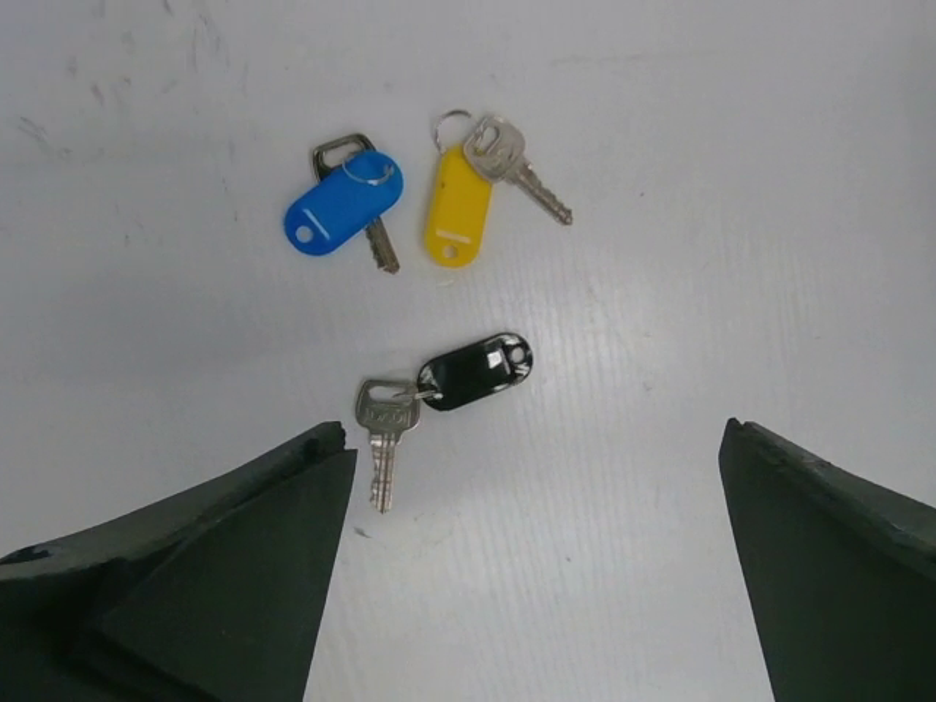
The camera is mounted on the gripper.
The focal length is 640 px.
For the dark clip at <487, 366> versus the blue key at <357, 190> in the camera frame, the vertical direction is down.
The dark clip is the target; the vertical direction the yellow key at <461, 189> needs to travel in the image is down.
